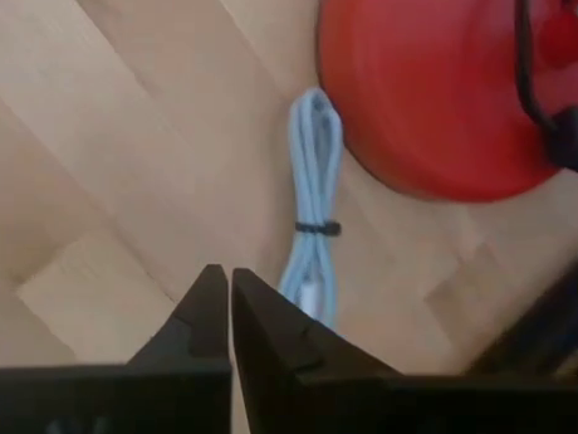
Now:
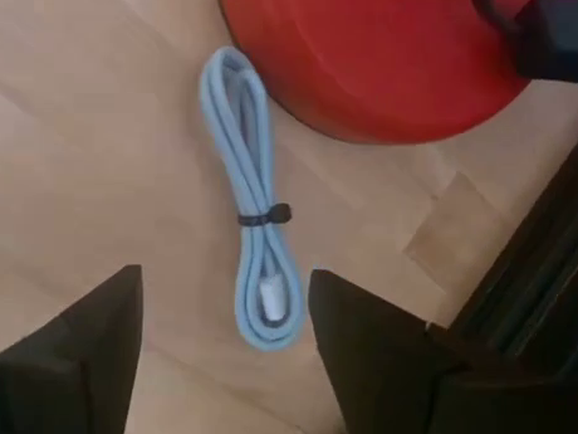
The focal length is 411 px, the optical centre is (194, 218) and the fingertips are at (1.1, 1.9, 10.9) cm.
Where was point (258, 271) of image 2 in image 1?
[303, 272]
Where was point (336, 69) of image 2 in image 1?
[402, 124]
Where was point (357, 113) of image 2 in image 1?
[411, 164]
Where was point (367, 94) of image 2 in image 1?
[422, 150]
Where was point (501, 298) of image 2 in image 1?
[503, 367]
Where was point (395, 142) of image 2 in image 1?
[435, 196]
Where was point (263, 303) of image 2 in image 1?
[300, 303]
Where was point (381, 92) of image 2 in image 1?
[433, 150]
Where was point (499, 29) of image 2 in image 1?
[538, 123]
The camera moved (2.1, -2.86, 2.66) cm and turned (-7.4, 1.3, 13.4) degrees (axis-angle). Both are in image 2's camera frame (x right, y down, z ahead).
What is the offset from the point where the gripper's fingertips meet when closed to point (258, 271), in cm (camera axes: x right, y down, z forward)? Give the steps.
Match in image 1: (303, 272)
Lens distortion: small
With the camera's turn undone = (303, 272) rotated by (7.4, -1.3, -13.4) degrees = (296, 194)
Disparity in y = 194 - 271 = -77 px
Pixels from centre = 194 - 218 = -24 px
Depth = (focal length · move down - pixels from centre · move ahead) / disparity = (411 · (-2.86) - (-24) · 2.66) / (-77) = (-1175.46 - (-63.84)) / (-77) = -1111.62 / (-77) = 14.4 cm
Right of the camera = (x - centre x) · depth / focal length = (258 - 194) · 14.4 / 411 = 2.2 cm
Down from the camera = (y - centre y) · depth / focal length = (271 - 218) · 14.4 / 411 = 1.9 cm
Offset = (right, down, depth) - fingertips = (2.2, 1.9, 14.4) - (1.1, 1.9, 10.9) = (1.1, 0.0, 3.5) cm
If I closed now, would that point be between the fingertips? no
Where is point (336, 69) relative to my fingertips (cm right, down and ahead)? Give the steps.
Match in image 1: (402, 124)
Lens distortion: small
With the camera's turn undone = (402, 124) rotated by (7.4, -1.3, -13.4) degrees = (365, 21)
Disparity in y = 21 - 69 = -48 px
Pixels from centre = 21 - 218 = -197 px
Depth = (focal length · move down - pixels from centre · move ahead) / disparity = (411 · (-2.86) - (-197) · 2.66) / (-48) = (-1175.46 - (-524.02)) / (-48) = -651.44 / (-48) = 13.6 cm
Right of the camera = (x - centre x) · depth / focal length = (336 - 194) · 13.6 / 411 = 4.7 cm
Down from the camera = (y - centre y) · depth / focal length = (69 - 218) · 13.6 / 411 = -4.9 cm
Offset = (right, down, depth) - fingertips = (4.7, -4.9, 13.6) - (1.1, 1.9, 10.9) = (3.6, -6.8, 2.7) cm
If I closed now, would that point be between the fingertips? no
